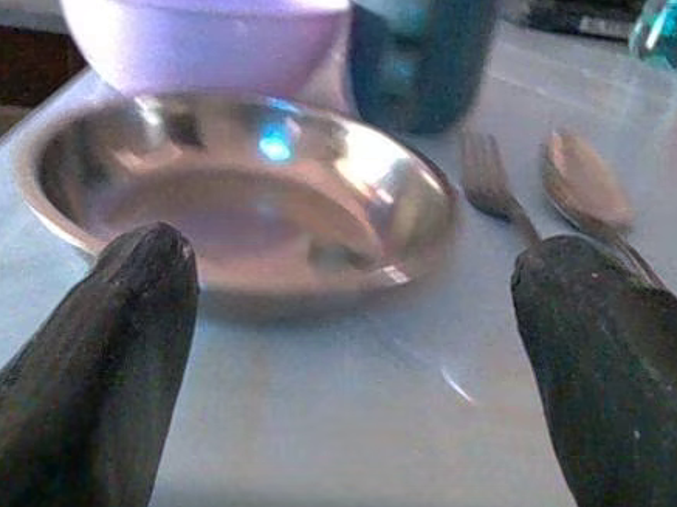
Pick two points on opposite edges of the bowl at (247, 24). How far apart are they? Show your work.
Physical size: about 12.5 cm
Endpoints: (67, 24), (347, 24)
Size in the image = 347 - 67 = 280 px
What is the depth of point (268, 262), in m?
0.214
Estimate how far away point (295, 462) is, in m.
0.141
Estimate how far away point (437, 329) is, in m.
0.198
